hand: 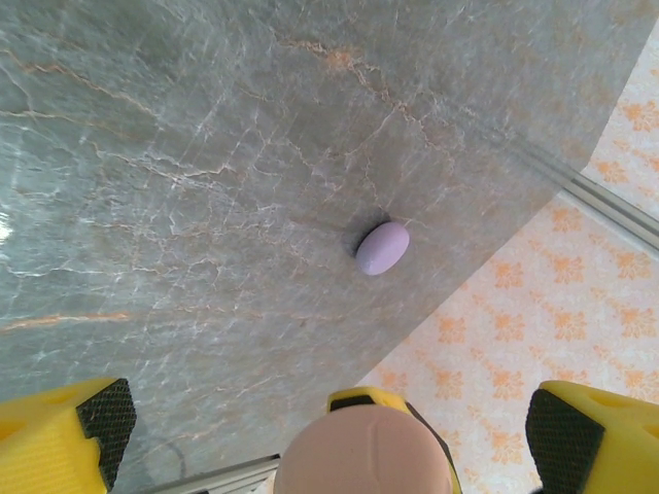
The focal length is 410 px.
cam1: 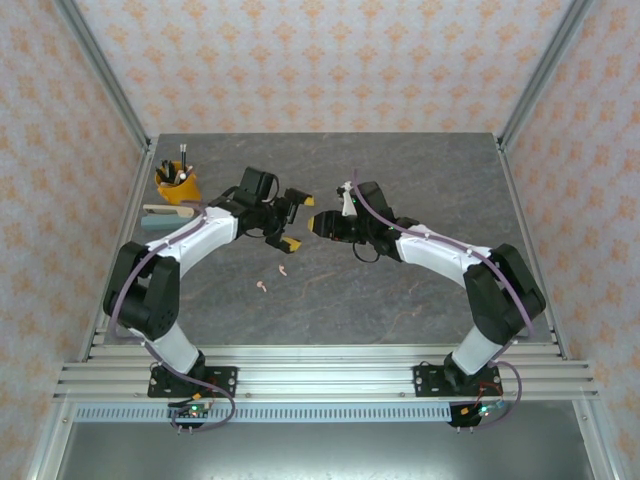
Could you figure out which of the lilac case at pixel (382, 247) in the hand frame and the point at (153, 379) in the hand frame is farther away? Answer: the lilac case at pixel (382, 247) in the hand frame
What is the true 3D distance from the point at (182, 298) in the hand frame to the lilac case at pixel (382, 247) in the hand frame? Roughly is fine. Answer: roughly 155 mm
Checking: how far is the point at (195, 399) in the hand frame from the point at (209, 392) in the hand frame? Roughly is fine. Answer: roughly 13 mm
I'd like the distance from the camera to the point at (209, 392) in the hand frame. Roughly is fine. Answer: roughly 340 mm
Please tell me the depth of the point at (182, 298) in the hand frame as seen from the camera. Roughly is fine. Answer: roughly 232 mm
